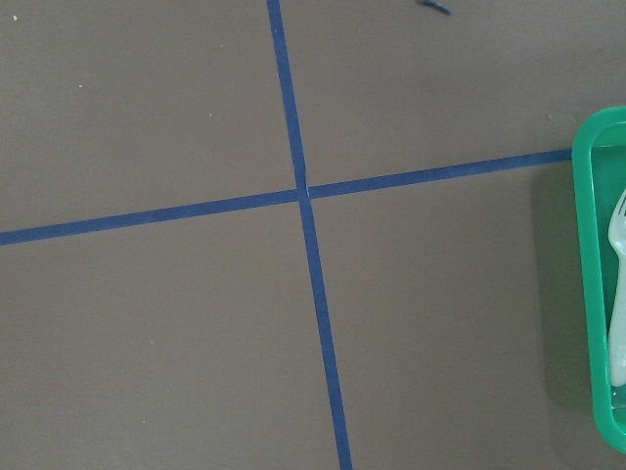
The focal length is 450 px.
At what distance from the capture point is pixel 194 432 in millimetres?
357

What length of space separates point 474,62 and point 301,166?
6.43 inches

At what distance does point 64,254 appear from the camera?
0.353 meters

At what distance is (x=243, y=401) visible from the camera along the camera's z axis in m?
0.358

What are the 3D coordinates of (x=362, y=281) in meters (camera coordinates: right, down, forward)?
(0.039, 0.035, 0.362)

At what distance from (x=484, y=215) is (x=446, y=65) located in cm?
12.5

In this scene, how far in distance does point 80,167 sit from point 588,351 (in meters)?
0.431

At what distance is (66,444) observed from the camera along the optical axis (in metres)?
0.353

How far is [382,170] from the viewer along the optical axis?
363 millimetres

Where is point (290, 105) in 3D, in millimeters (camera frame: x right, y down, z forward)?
(-19, -105, 360)

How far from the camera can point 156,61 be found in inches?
14.05

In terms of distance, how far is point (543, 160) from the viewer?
1.207 ft

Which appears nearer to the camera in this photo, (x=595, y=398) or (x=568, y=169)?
(x=595, y=398)

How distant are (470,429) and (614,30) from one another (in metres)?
0.345

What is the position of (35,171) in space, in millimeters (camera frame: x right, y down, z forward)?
(-216, -51, 353)

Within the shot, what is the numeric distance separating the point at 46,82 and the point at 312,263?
251 mm

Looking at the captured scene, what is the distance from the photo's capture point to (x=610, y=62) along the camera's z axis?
1.212ft

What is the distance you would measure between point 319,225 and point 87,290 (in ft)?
0.615

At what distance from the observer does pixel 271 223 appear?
36.0 centimetres
